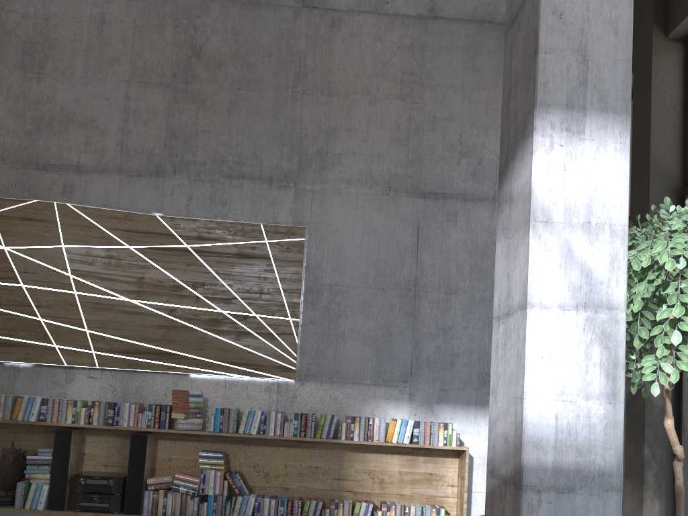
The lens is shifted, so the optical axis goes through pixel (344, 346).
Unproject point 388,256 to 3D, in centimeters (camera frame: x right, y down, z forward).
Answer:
(44, -90, 584)

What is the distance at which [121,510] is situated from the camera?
5.45 meters

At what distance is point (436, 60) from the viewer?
602 centimetres

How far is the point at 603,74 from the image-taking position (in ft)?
8.09

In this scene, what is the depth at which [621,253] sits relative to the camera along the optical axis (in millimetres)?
2407

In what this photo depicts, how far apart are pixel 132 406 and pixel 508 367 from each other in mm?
3850

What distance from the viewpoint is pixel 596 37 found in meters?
2.48

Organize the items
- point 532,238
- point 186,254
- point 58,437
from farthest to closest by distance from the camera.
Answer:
1. point 186,254
2. point 58,437
3. point 532,238

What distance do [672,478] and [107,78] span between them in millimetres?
6256

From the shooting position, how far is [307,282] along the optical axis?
19.0 ft

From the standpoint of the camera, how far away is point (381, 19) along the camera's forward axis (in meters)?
6.04

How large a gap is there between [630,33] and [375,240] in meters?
3.49

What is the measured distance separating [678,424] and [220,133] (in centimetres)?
488

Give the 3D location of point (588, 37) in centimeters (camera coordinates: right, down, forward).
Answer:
(103, -130, 248)

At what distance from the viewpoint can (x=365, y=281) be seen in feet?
19.1

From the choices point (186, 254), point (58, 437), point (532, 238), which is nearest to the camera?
point (532, 238)

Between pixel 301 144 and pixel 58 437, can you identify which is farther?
pixel 301 144

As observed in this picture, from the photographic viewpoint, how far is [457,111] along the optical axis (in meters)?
5.99

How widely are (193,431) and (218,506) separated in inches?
27.9

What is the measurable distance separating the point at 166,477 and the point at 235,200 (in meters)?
2.73

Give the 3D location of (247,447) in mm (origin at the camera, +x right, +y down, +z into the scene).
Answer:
(-921, 958, 5626)

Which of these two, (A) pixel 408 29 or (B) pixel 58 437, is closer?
(B) pixel 58 437
